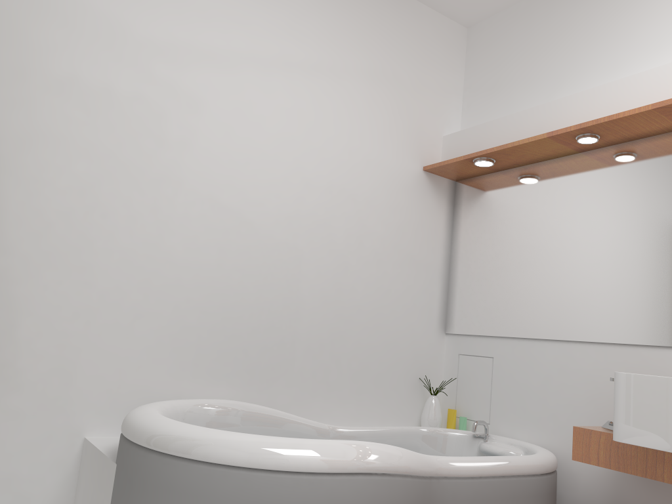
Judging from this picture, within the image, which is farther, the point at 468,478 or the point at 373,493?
the point at 468,478

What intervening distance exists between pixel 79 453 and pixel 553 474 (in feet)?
6.00

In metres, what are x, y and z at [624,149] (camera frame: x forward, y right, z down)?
(2.58, 1.28, -0.45)

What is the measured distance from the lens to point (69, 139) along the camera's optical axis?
86.9 inches

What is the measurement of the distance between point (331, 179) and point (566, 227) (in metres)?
1.15

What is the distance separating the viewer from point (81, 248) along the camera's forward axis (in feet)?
7.23

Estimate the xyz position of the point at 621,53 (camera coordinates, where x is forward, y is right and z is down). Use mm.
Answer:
(2678, 1312, -914)

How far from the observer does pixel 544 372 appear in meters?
2.72

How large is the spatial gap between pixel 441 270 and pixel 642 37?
1.48 metres

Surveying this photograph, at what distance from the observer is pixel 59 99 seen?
220cm

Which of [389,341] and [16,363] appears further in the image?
[389,341]

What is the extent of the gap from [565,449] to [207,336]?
1.64m

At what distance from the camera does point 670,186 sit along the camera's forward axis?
2.38 m

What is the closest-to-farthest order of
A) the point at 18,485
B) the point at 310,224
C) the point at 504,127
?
the point at 18,485 → the point at 310,224 → the point at 504,127

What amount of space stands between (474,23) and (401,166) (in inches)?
42.5

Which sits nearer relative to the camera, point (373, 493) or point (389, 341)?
point (373, 493)

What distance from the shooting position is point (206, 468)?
60.4 inches

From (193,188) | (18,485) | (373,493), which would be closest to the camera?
(373,493)

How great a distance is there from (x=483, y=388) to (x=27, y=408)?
2.08m

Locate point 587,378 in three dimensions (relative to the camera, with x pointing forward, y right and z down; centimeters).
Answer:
(254, 110, 55)

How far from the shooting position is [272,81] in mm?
2738

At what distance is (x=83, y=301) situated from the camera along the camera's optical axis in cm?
220

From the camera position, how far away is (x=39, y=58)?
2.17m
